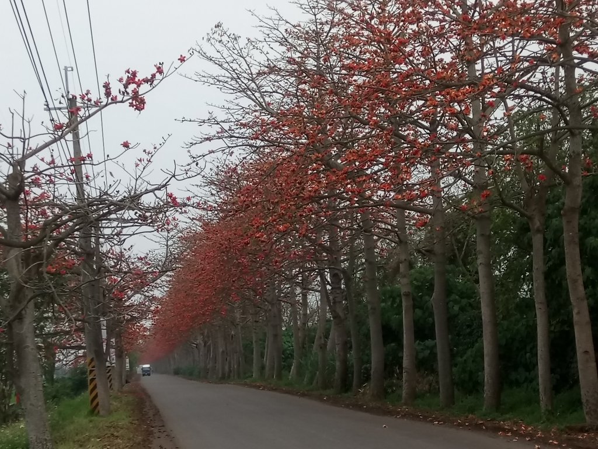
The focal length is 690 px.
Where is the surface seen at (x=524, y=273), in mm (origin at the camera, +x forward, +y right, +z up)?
(16391, 5343, -1154)

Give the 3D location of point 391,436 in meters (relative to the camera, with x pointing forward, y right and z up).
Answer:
(12.42, 1.66, -3.80)

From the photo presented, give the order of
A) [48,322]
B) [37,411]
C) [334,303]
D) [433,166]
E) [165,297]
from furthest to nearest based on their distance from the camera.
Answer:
[165,297]
[334,303]
[48,322]
[433,166]
[37,411]

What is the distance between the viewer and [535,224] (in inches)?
535

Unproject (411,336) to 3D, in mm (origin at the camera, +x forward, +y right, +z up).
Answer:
(18750, 3044, -3028)

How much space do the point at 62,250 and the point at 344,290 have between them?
12899 mm

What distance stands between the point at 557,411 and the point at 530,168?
5.22m

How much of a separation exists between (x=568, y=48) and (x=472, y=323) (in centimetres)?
1027

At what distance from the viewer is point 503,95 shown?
10305 millimetres

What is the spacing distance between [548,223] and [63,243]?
32.3 ft

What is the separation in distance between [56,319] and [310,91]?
288 inches

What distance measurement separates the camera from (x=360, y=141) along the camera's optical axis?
13898 mm

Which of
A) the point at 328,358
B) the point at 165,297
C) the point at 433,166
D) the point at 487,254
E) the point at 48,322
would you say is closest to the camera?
the point at 433,166

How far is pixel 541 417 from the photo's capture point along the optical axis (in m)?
13.1

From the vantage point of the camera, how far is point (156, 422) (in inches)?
738

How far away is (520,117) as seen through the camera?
12.7m

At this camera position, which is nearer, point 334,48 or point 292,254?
point 334,48

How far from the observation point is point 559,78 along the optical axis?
13.1 m

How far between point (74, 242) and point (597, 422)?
9893mm

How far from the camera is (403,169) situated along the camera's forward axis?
36.2ft

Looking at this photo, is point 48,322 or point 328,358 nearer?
point 48,322

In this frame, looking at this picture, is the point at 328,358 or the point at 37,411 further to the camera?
the point at 328,358

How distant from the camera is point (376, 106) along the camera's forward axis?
11.6 metres
